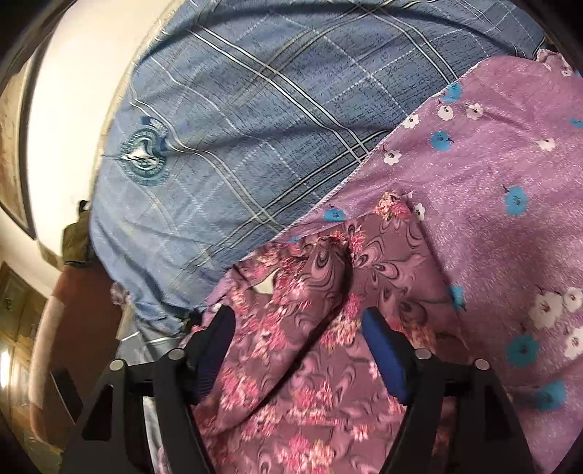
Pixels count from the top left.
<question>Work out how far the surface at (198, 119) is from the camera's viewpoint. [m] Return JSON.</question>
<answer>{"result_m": 0.238}</answer>
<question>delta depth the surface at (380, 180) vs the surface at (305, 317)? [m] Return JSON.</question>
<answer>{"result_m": 0.033}</answer>
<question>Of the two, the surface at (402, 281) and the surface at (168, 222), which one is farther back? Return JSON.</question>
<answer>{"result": "surface at (168, 222)"}</answer>
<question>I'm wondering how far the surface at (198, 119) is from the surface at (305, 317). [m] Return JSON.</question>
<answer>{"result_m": 0.272}</answer>
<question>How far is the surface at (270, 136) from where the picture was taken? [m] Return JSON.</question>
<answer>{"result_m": 0.235}</answer>
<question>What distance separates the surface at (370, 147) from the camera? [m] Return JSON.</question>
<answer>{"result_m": 0.220}</answer>
